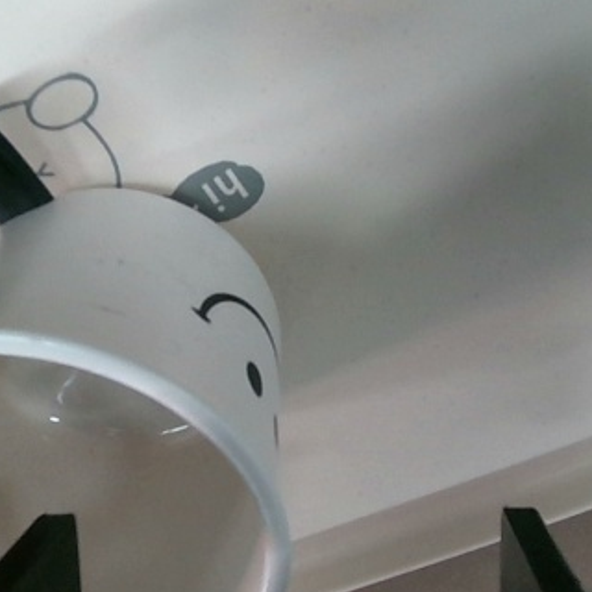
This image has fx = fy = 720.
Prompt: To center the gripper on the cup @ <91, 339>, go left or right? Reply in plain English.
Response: Pretty sure it's left.

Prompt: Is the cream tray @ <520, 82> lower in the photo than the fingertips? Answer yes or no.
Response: No.

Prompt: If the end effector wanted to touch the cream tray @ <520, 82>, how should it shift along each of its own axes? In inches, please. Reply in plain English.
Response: Move the gripper 2.3 inches right, 4.1 inches up and 1.3 inches forward.

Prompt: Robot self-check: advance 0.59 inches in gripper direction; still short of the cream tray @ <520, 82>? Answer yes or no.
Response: Yes.

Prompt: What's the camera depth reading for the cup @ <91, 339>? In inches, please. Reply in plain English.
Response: Close to 4.6 inches.

